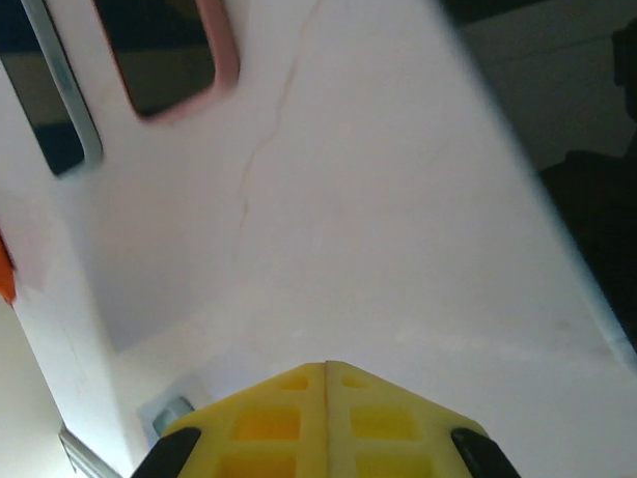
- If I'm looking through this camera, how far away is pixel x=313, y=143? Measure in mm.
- The camera's distance to pixel x=313, y=143 comes out to 149 millimetres.
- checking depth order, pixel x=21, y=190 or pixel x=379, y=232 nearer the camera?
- For pixel x=21, y=190 versus pixel x=379, y=232, closer to the camera is pixel x=379, y=232.
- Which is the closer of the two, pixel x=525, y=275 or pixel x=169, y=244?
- From the camera's viewpoint, the closer of pixel x=525, y=275 and pixel x=169, y=244 is pixel x=525, y=275.
